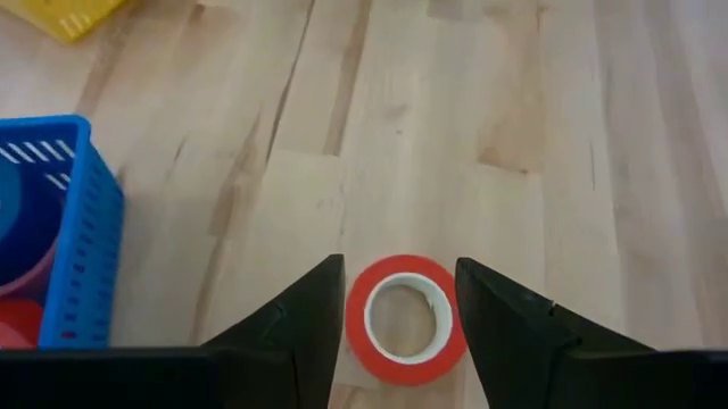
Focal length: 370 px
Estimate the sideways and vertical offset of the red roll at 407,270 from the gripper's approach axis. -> 1.2 cm right / 4.7 cm down
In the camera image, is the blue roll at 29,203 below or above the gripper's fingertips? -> above
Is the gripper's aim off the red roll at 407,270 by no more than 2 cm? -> no
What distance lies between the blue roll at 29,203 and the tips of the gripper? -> 18.5 cm
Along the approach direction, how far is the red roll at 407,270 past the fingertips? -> 8.3 cm
